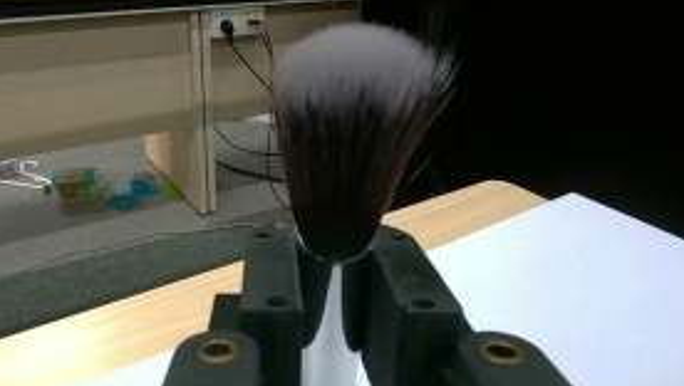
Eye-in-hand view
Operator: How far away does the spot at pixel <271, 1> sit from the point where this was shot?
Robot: roughly 1.19 m
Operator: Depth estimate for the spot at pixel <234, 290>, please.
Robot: roughly 0.45 m
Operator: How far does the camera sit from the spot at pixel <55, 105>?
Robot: roughly 1.45 m
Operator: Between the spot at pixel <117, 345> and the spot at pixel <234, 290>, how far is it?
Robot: roughly 0.11 m
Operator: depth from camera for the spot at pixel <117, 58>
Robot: roughly 1.50 m
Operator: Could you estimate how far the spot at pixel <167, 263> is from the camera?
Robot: roughly 1.64 m
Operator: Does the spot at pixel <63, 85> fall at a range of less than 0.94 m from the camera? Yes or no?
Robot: no
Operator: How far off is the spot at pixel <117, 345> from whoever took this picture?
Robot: roughly 0.38 m
